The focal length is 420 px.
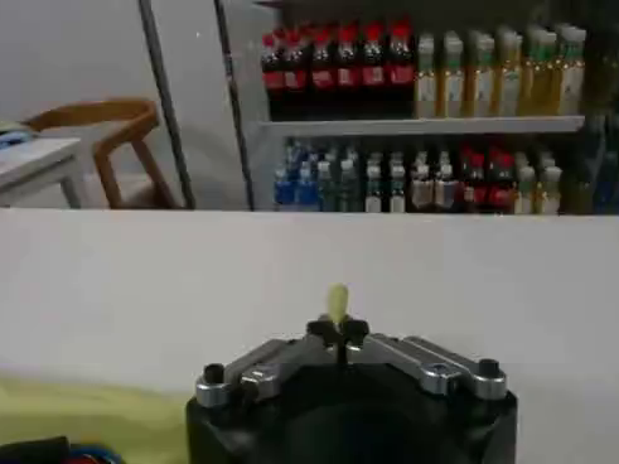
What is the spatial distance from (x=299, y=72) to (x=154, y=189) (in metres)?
0.757

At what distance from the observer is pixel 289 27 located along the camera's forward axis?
141.3cm

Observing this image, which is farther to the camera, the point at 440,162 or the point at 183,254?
the point at 440,162

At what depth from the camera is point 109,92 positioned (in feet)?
6.577

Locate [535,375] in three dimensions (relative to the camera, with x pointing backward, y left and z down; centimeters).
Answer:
(-27.4, -15.4, 9.7)

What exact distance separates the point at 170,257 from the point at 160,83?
166.3 cm

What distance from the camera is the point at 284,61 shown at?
118.1 centimetres

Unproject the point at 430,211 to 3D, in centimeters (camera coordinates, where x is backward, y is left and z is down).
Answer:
(-126.2, -37.0, -6.3)

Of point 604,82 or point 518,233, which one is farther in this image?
point 604,82

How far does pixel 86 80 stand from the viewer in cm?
201.3

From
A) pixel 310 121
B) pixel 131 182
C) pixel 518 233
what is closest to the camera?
pixel 518 233

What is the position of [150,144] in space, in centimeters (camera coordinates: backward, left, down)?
(-206.4, 77.0, -42.4)

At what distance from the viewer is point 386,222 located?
1.598 ft

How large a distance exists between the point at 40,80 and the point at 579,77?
2.273 m

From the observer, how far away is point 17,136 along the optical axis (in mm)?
1060

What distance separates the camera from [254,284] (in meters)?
0.407

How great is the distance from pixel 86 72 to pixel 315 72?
1374 millimetres

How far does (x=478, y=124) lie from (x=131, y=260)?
37.24 inches

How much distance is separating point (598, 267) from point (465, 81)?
0.868 m

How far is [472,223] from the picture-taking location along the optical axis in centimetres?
46.5

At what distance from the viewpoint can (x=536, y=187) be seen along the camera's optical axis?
3.857 ft

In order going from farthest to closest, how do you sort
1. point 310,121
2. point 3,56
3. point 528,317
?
point 3,56
point 310,121
point 528,317

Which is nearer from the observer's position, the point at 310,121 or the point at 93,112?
the point at 310,121
